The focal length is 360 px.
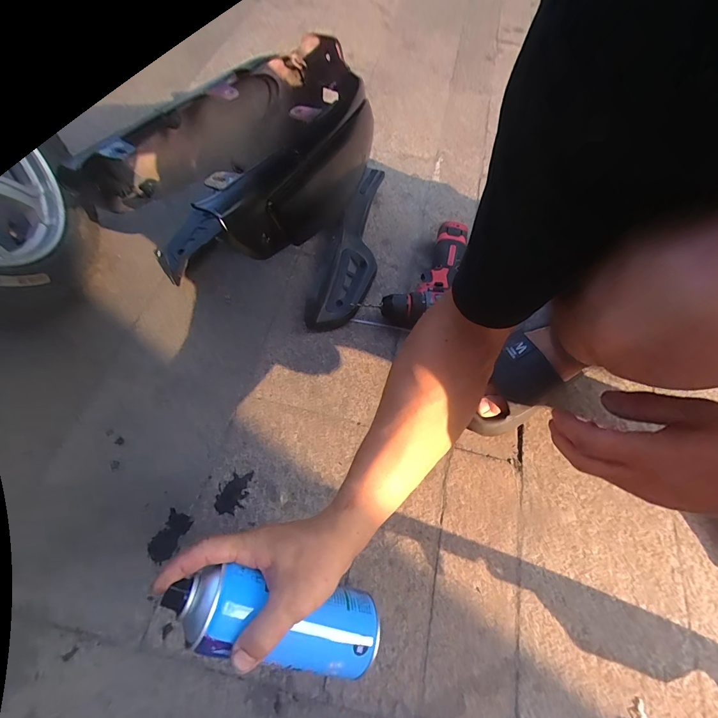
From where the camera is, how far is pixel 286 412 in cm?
51.2

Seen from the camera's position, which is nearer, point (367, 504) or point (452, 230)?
point (367, 504)

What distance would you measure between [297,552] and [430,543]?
23.0 centimetres

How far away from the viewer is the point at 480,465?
49.5cm

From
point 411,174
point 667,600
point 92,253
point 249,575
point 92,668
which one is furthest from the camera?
point 411,174

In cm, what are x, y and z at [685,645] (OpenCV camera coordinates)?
(37.2, 32.6, 41.4)

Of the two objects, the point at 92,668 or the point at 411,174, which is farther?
the point at 411,174

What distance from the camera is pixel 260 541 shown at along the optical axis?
0.288 m

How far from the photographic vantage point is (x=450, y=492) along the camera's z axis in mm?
478

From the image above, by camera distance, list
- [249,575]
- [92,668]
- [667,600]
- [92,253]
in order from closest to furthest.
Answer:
[249,575]
[92,668]
[667,600]
[92,253]

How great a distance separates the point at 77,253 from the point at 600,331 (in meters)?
0.665

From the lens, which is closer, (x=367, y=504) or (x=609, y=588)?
(x=367, y=504)

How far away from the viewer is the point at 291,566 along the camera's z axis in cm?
27.5

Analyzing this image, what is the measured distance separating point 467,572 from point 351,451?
0.201 metres

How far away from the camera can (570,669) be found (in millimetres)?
401

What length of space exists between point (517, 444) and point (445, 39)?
3.655ft

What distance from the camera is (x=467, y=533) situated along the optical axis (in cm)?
45.7

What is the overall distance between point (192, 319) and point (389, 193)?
0.432m

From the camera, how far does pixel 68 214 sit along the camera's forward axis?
54.6 cm

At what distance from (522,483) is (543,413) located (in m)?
0.111

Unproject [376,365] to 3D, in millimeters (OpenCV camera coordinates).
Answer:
(27, 9, 554)

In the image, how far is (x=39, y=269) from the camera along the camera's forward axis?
0.470m

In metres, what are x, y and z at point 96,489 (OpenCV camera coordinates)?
(-0.319, 0.159, 0.442)
